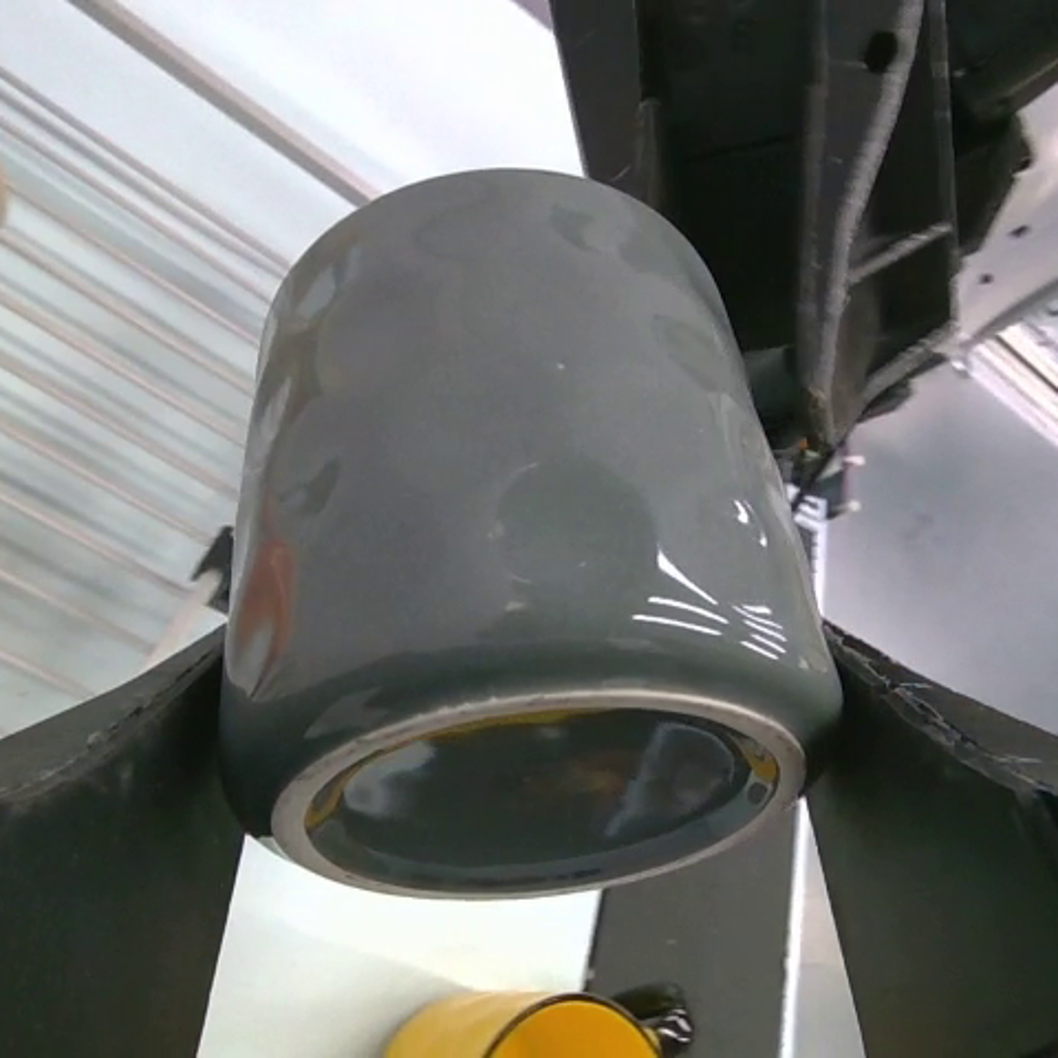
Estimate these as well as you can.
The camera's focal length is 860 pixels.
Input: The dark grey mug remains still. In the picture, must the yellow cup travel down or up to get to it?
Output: up
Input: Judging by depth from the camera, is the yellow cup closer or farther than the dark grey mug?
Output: farther
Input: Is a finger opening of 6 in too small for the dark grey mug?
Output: no
